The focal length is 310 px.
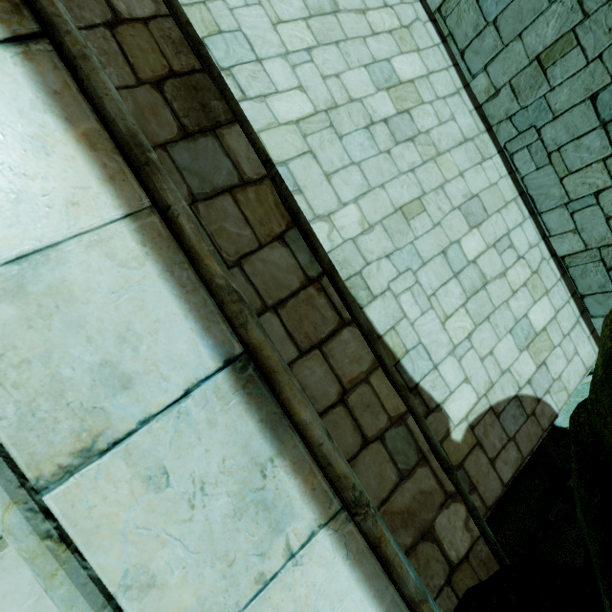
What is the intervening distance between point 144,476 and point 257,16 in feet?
13.5

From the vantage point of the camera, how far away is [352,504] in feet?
3.07

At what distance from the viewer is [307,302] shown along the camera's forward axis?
2.12 metres

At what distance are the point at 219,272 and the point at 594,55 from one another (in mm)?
4578

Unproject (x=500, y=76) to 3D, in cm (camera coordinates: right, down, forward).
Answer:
(240, -283, 378)

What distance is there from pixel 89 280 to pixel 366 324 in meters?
1.77

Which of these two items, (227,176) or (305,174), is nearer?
(227,176)

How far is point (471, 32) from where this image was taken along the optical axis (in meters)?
3.78

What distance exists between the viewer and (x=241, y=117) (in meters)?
2.10

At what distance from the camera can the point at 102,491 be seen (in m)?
0.74

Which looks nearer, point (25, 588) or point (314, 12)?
point (25, 588)

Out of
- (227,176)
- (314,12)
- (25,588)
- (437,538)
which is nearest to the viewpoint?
(25,588)

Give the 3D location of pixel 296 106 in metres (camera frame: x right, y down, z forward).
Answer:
(-0.09, -2.05, 3.14)

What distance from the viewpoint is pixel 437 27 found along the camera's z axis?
4.15 metres

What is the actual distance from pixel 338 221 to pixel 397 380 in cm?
170

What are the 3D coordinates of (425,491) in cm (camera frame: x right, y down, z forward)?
(88, 137, 226)

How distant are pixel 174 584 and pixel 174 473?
262 mm

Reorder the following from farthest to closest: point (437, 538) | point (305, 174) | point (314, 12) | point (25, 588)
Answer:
point (314, 12) > point (305, 174) > point (437, 538) > point (25, 588)

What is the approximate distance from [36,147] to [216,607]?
127cm

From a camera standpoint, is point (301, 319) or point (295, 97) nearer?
point (301, 319)

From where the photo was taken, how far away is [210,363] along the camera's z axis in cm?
87

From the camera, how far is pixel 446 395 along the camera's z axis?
334 centimetres

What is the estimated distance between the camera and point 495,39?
364 cm
